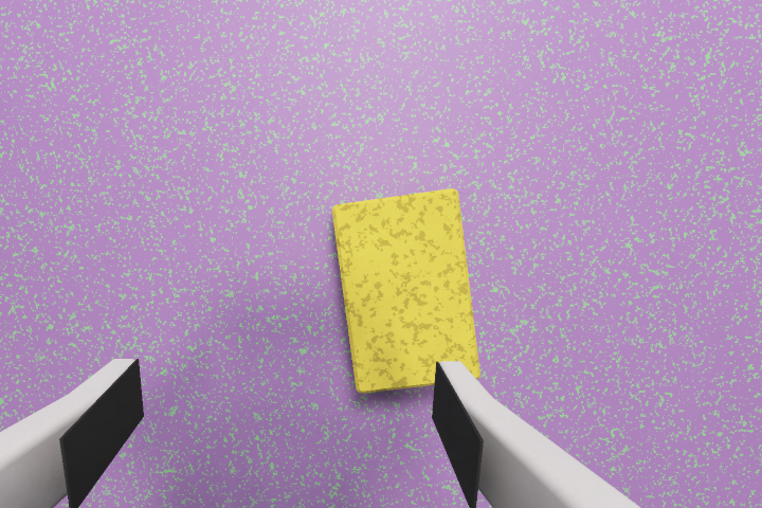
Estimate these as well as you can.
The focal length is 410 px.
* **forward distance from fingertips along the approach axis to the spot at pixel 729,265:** 11.9 centimetres
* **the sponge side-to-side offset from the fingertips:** right 5.4 centimetres
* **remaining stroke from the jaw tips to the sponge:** 10.3 centimetres
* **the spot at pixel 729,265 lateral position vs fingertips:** right 24.6 centimetres
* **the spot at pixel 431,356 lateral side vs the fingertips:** right
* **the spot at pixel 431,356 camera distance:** 22.4 centimetres
